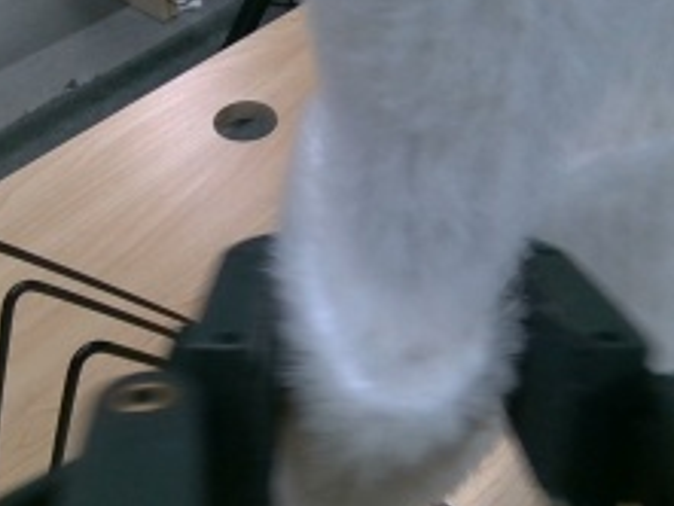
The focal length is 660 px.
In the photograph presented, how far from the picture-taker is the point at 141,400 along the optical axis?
69mm

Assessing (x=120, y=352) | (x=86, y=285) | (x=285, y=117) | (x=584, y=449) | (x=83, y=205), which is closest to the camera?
(x=584, y=449)

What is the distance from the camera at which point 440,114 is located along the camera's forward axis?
0.082 m

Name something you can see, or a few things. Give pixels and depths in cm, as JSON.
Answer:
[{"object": "rack", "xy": [22, 327], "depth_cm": 38.2}, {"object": "fabric", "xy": [617, 83], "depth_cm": 9.0}]

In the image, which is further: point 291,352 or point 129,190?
point 129,190

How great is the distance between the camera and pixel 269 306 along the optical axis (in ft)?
0.287

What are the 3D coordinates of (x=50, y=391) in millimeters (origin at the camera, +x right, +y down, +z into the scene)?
(-157, 76, 356)

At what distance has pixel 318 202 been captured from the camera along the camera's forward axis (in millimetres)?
91

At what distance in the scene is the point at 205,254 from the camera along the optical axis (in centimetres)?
42.1

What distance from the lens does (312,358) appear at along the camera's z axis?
0.283 feet

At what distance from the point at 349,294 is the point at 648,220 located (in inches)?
1.83

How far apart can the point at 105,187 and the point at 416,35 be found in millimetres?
419

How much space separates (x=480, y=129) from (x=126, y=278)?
357mm

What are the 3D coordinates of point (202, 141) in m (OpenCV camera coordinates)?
(-0.100, -0.083, 0.490)

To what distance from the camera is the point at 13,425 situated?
34.3 centimetres

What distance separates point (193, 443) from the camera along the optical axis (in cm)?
6.3

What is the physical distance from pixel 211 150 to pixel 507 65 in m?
0.422

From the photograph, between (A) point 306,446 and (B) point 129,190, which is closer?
(A) point 306,446
